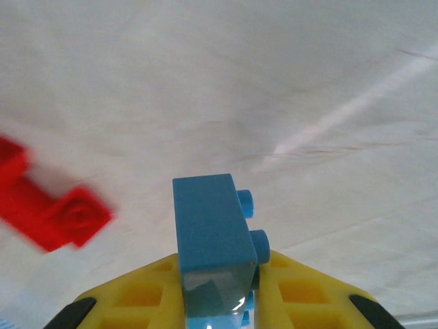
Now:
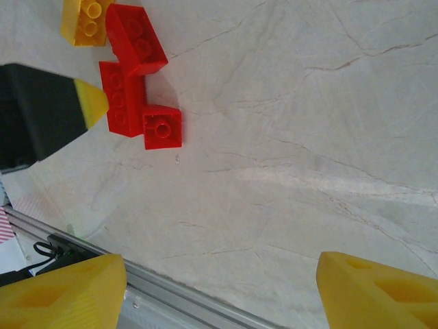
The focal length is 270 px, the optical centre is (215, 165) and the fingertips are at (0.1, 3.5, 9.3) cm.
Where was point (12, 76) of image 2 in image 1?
out of view
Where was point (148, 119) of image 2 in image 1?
[57, 218]
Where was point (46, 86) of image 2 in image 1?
out of view
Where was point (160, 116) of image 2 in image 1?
[68, 204]
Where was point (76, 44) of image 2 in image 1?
out of view
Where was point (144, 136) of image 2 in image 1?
[63, 238]
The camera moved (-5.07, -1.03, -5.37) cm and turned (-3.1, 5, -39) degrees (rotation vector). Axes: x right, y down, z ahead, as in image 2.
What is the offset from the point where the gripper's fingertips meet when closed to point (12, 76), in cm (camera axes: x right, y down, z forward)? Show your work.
In image 1: out of view, so can't triangulate
Estimated depth ~ 15.4 cm
Right of the camera = (x - centre x) * depth / focal length = (12 - 215) * 15.4 / 270 = -11.6 cm
Down from the camera = (y - centre y) * depth / focal length = (76 - 165) * 15.4 / 270 = -5.1 cm
Offset = (right, down, depth) - fingertips = (-11.6, -5.1, 15.4) - (0.1, 3.5, 9.3) = (-11.7, -8.6, 6.1) cm
Between the fingers? no
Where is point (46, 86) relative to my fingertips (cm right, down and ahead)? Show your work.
In image 1: out of view, so can't triangulate
Estimated depth ~ 16.6 cm
Right of the camera = (x - centre x) * depth / focal length = (46 - 215) * 16.6 / 270 = -10.4 cm
Down from the camera = (y - centre y) * depth / focal length = (86 - 165) * 16.6 / 270 = -4.9 cm
Offset = (right, down, depth) - fingertips = (-10.4, -4.9, 16.6) - (0.1, 3.5, 9.3) = (-10.5, -8.4, 7.3) cm
Between the fingers? no
